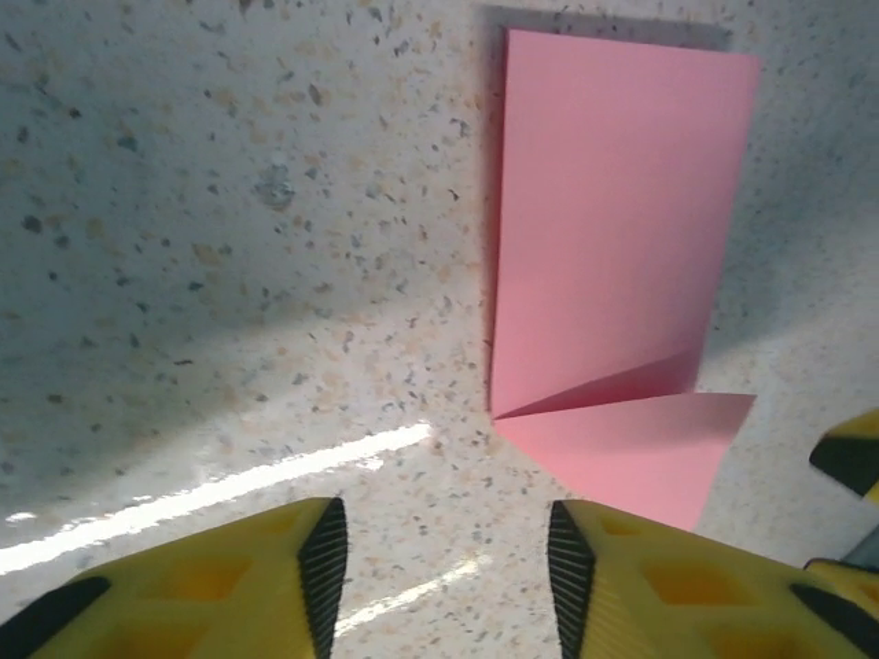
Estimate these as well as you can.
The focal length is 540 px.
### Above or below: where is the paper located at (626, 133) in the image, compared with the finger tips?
above

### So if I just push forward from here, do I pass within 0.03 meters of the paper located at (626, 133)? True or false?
false

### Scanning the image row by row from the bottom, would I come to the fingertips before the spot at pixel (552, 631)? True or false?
false

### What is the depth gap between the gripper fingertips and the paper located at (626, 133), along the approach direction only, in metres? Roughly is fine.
0.10 meters

